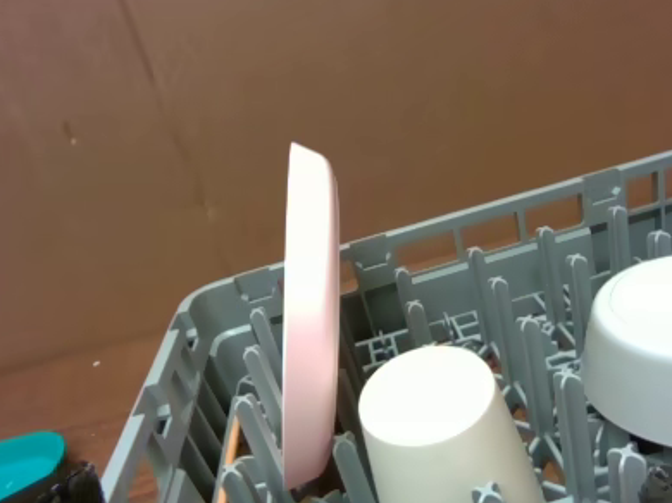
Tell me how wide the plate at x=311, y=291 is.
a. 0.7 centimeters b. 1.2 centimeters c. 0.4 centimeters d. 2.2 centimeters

d

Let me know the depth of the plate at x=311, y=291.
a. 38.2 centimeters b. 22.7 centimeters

b

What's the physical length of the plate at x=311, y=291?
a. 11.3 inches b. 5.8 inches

b

